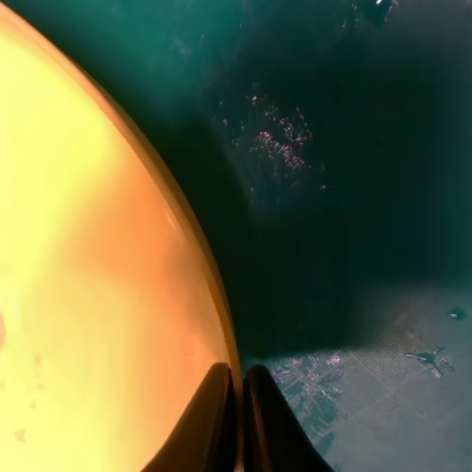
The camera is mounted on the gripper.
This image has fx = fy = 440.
Query: What's the sideways direction that gets the gripper in line with the plate at (12, 189)?
Result: Left
Query: Retreating from the plate at (12, 189): gripper down or up in the image?
Result: Down
Query: In the direction the gripper is pointing, would moving 10 mm take the fingertips beyond the plate at (12, 189)? Write 1 for yes and 0 for no.
Result: 0
